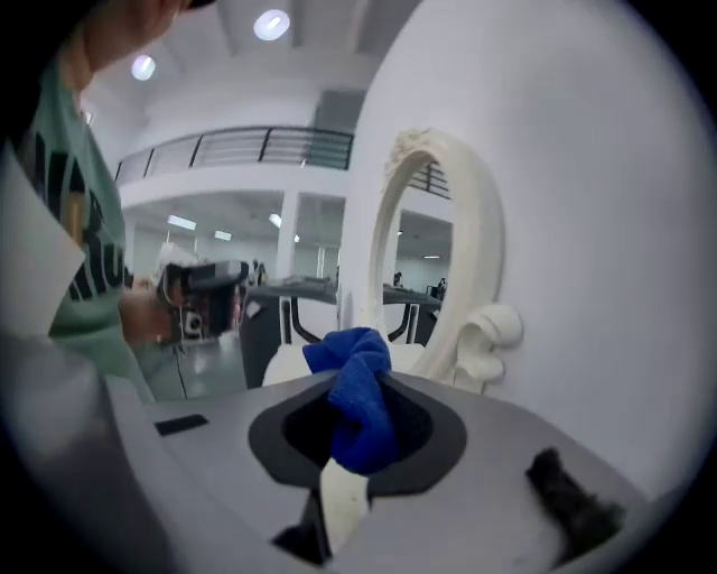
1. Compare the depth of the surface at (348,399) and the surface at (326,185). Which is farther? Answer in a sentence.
That's the surface at (326,185).
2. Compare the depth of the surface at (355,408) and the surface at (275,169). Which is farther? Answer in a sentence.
That's the surface at (275,169).
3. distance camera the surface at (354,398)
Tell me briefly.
7.7 centimetres, roughly.
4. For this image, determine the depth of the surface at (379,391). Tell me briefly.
Estimated at 8.4 centimetres.
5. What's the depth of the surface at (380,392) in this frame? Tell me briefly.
Close to 8.4 centimetres.
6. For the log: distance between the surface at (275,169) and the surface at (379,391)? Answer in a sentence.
They're about 334.6 centimetres apart.
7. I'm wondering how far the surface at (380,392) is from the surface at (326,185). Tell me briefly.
Estimated: 299.1 centimetres.
